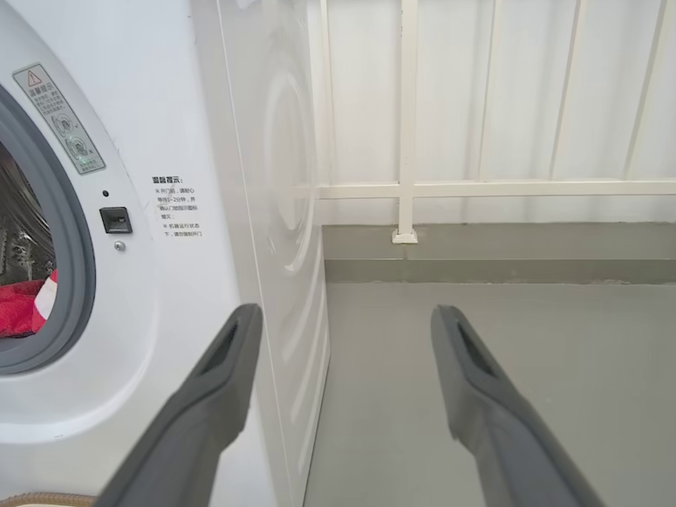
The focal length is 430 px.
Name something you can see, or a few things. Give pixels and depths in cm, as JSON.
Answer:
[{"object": "white railing", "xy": [559, 187], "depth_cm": 124.1}]

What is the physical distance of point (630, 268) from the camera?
1.153 m

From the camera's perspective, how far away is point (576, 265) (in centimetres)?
116.8

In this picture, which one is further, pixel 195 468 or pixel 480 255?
pixel 480 255

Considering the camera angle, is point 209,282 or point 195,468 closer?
point 195,468

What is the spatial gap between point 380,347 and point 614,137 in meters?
0.975

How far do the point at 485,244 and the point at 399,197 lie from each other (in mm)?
292

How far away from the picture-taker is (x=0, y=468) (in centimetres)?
47.1

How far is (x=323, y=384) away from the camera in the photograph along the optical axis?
2.665 ft

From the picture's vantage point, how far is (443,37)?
1251 mm

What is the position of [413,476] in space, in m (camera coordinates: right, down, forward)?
(0.117, 0.349, 0.646)

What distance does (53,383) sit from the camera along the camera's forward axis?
432mm

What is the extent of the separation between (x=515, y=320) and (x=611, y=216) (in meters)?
0.641

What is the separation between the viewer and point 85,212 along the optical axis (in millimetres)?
350

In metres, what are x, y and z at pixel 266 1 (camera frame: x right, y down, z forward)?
(-0.071, -0.246, 0.429)

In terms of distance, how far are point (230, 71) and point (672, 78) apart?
4.615 ft

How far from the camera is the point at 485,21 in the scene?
1.224 meters

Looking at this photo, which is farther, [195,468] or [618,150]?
[618,150]
